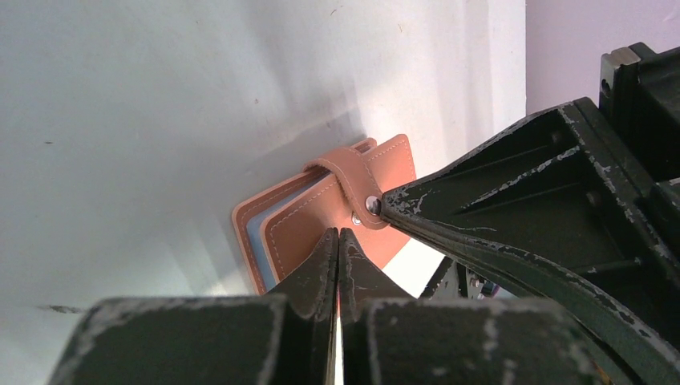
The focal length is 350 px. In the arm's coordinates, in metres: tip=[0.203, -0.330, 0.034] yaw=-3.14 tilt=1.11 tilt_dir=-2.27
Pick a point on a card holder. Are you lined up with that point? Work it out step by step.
Card holder: pixel (309, 220)
Spot straight below the gripper: (338, 234)
Offset right in the picture ≈ -0.014 m
Offset up in the picture ≈ 0.008 m
Picture right, in the arm's axes = (cos(yaw), sin(yaw)) = (cos(-3.14), sin(-3.14)) = (-1.000, -0.002)
Picture up, in the arm's axes = (-sin(yaw), cos(yaw)) = (0.002, -1.000)
Move = offset right × picture right + offset up × picture up = -0.014 × (-1.000, -0.002) + 0.008 × (0.002, -1.000) = (0.014, -0.008) m
Goal = tip + move = (0.203, -0.330) + (0.014, -0.008) = (0.217, -0.338) m
Distance to move = √(0.014² + (-0.008)²) = 0.016 m
Lined up (within 0.02 m)? 0.016 < 0.02, so yes
